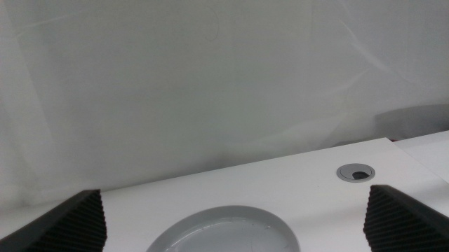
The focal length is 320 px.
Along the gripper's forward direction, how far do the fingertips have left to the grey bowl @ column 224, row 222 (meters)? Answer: 0.266 m
